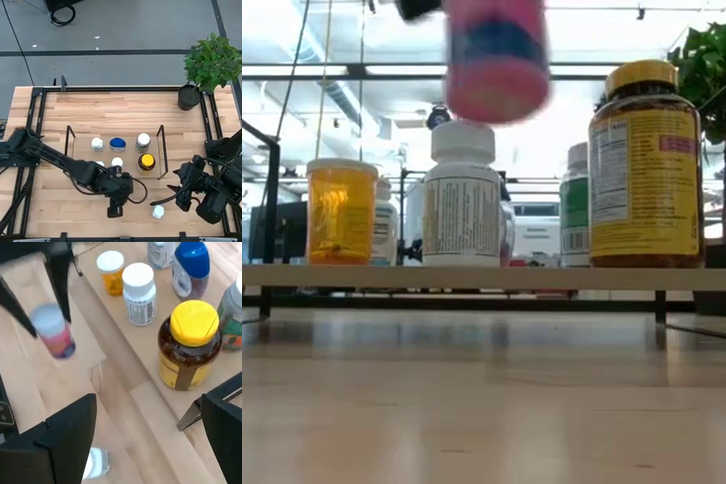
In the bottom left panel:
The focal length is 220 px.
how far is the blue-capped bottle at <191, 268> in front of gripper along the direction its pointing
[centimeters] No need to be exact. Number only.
25
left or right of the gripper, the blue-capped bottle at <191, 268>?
right
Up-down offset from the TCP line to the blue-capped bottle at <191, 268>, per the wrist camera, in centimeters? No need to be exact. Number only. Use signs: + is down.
-8
